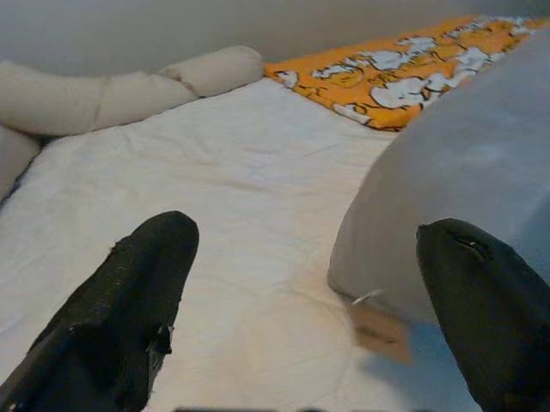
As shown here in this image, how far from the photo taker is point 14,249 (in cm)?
53.8

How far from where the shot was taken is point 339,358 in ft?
1.033

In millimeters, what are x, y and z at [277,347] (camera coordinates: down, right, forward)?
(135, -2, 334)

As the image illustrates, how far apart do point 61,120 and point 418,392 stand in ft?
3.276

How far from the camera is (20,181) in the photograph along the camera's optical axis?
75.6 cm

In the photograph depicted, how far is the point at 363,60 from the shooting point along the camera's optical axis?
1005 millimetres

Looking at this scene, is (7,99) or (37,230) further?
(7,99)

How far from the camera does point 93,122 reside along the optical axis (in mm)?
930

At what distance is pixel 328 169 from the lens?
1.931 ft

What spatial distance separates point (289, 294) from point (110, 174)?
51.2 centimetres

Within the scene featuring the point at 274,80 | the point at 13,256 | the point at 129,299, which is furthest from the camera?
the point at 274,80

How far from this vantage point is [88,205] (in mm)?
620

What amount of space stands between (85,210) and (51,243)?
8.7 centimetres

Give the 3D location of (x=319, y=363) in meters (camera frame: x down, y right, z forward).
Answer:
(0.142, 0.036, 0.314)

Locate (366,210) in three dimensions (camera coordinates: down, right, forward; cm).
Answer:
(0.3, 6.4, 25.3)

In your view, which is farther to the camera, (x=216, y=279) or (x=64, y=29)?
(x=64, y=29)

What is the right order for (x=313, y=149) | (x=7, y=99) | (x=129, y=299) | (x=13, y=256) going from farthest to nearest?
(x=7, y=99) → (x=313, y=149) → (x=13, y=256) → (x=129, y=299)

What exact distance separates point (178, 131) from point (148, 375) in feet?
2.731

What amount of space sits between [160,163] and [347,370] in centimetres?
56.3

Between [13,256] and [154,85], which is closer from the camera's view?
[13,256]

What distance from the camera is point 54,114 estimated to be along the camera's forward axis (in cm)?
89.0

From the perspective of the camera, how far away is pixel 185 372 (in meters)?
0.328

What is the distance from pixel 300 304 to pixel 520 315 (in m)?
0.318
